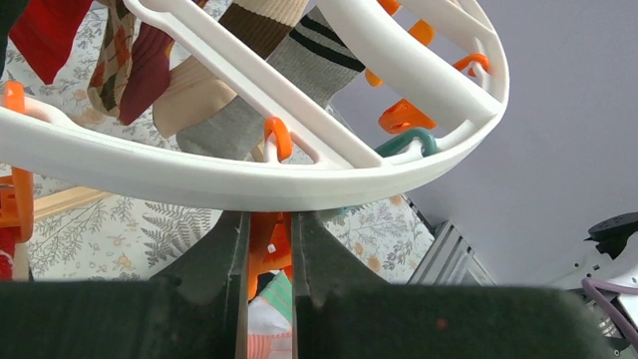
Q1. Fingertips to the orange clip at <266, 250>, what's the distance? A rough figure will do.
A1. 1 inch

